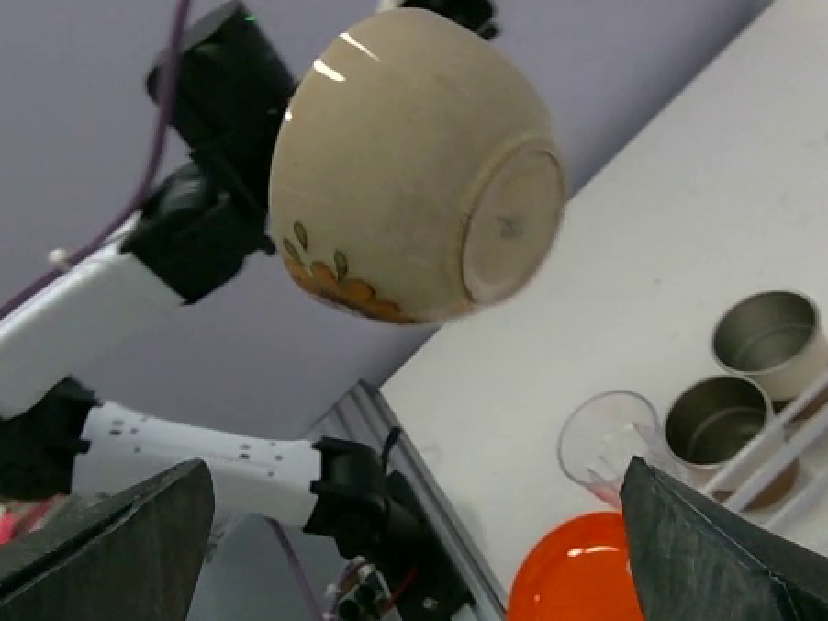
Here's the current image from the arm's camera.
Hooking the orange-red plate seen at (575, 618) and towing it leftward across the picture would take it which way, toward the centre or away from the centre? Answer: Toward the centre
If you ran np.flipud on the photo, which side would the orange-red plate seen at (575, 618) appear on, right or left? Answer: Right
